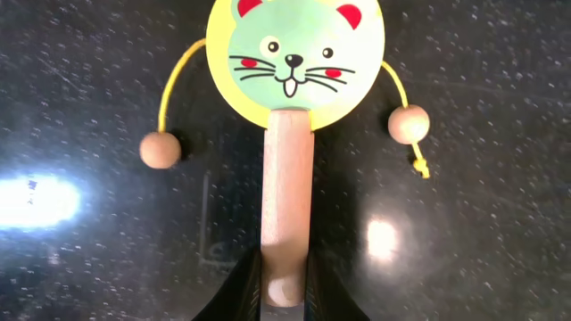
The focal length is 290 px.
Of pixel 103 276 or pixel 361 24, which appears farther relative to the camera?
pixel 103 276

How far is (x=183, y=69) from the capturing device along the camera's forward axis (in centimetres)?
9.1

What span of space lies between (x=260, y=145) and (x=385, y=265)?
0.193 ft

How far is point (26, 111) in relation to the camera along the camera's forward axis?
0.308 feet

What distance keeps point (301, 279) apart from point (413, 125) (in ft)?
0.18

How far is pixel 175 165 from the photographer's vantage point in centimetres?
9.6

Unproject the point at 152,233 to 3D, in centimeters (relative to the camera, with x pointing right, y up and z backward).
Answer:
(-4.5, -2.4, -9.9)

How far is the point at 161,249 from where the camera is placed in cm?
10.0

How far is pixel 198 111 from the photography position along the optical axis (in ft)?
0.30

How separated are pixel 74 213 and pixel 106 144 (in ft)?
0.09

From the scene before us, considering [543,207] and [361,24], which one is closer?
[361,24]

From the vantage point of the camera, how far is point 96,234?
99 mm

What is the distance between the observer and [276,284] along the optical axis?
82 millimetres

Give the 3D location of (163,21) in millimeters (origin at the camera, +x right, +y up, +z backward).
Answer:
(-37, 44, -89)

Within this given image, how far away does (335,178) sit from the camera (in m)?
0.10

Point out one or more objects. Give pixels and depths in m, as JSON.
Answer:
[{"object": "wooden rattle drum", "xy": [294, 58], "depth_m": 0.076}]

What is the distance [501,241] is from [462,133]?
4.0cm
